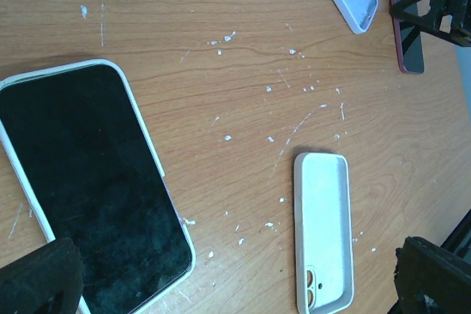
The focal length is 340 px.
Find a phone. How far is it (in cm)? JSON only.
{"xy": [68, 122], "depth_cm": 18.8}
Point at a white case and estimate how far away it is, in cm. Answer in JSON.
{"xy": [26, 76], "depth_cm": 17.8}
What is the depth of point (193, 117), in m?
0.255
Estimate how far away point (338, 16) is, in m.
0.397
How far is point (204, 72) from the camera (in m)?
0.266
